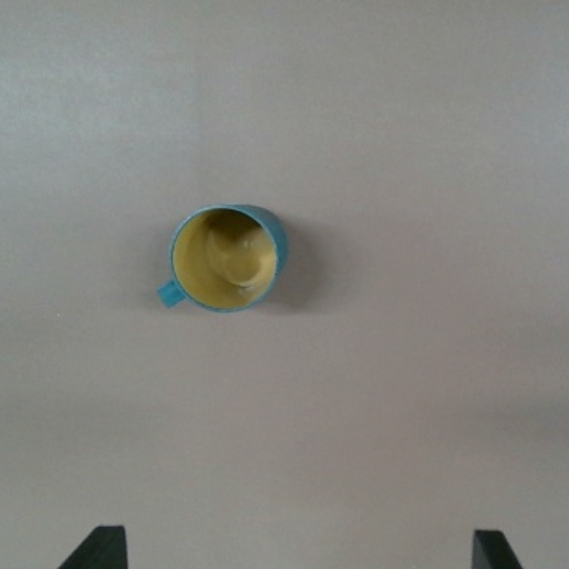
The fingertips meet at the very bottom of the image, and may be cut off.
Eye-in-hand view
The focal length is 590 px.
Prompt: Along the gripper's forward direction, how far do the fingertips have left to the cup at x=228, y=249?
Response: 0.378 m

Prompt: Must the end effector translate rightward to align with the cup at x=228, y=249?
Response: no

